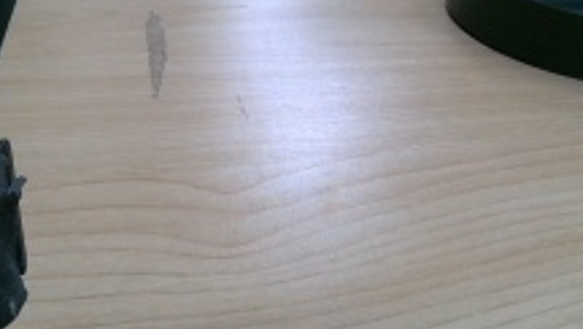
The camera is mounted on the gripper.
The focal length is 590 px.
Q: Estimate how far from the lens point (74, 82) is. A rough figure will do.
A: 25 cm
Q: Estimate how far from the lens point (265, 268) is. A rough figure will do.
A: 17 cm
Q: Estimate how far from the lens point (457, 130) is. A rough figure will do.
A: 24 cm
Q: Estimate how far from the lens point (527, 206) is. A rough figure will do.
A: 20 cm
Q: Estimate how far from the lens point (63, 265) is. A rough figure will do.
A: 17 cm
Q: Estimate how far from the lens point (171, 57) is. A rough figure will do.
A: 27 cm
